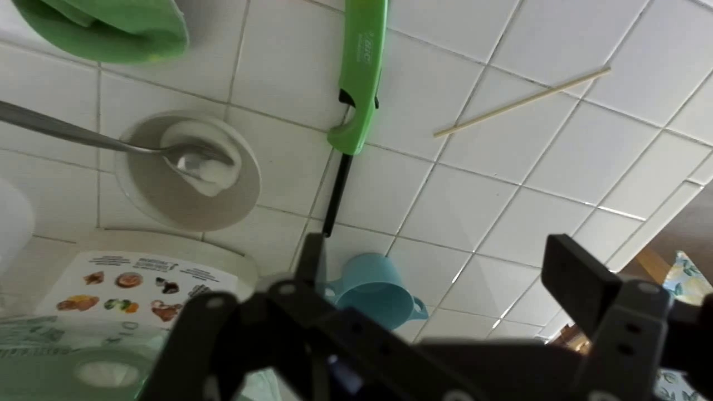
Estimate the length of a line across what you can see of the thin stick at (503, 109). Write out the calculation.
Actual size ≈ 18.2 cm
Opposite edges: (434, 136), (610, 68)
Size in pixels = √((610 - 434)² + (136 - 68)²) = 189 px
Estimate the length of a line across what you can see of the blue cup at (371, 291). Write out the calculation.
Actual size ≈ 10.1 cm
Opposite edges: (345, 266), (403, 323)
Size in pixels = √((403 - 345)² + (323 - 266)²) = 81 px
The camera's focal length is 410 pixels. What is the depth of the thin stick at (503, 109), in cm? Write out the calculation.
Depth = focal length · actual size / size in pixels = 410 · 18.2 / 189 = 39.5 cm
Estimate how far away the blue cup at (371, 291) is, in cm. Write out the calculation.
Depth = focal length · actual size / size in pixels = 410 · 10.1 / 81 = 51.1 cm
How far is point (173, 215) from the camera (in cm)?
41.2
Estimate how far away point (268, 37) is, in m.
0.359
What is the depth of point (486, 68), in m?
0.392
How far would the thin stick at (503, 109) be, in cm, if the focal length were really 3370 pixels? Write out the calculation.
Depth = focal length · actual size / size in pixels = 3370 · 18.2 / 189 = 324.5 cm
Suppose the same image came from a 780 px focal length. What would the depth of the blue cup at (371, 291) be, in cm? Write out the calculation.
Depth = focal length · actual size / size in pixels = 780 · 10.1 / 81 = 97.3 cm
